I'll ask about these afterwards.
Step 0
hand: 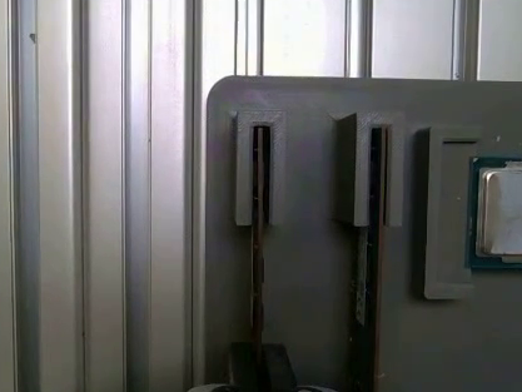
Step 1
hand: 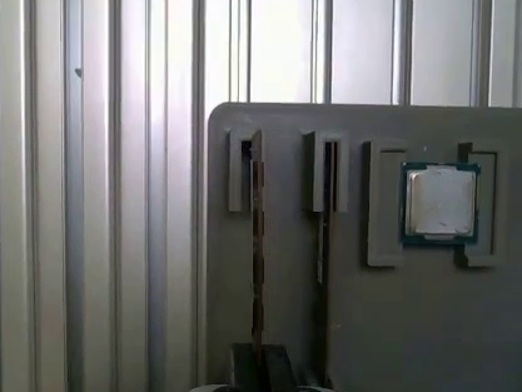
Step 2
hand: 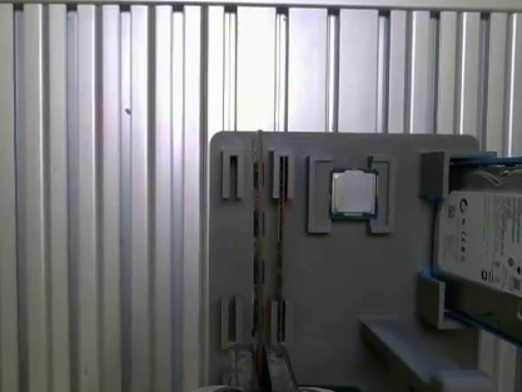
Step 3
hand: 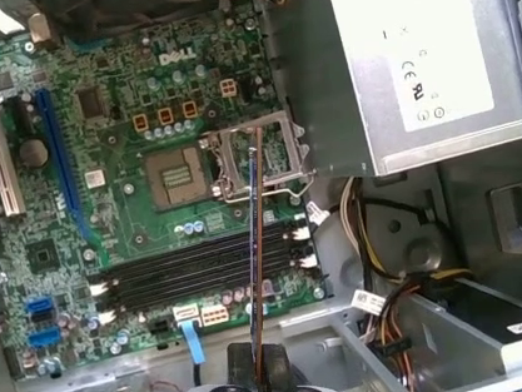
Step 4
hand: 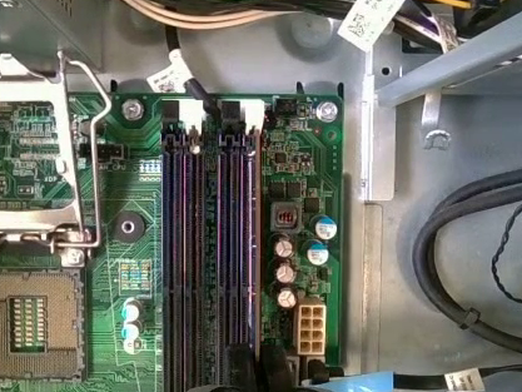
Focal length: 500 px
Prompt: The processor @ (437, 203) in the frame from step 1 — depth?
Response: 230 millimeters

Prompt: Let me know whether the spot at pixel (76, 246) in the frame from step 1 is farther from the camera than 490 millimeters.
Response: Nope

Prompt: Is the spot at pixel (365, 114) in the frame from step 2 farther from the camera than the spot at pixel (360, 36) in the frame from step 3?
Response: Yep

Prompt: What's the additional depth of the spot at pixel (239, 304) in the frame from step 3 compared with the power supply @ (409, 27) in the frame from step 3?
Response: 136 millimeters

